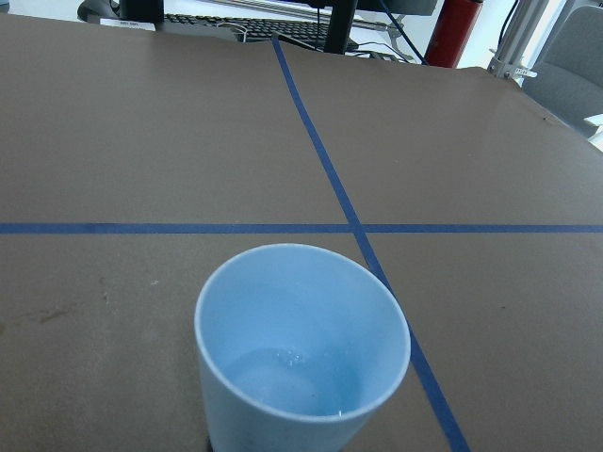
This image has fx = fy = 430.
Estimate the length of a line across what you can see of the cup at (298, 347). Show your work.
True span ≈ 7.2 cm
Edges: (198, 347), (409, 347)
Span in the image = 409 - 198 = 211 px
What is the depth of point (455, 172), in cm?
43.6
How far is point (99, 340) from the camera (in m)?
0.223
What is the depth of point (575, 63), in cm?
168.9
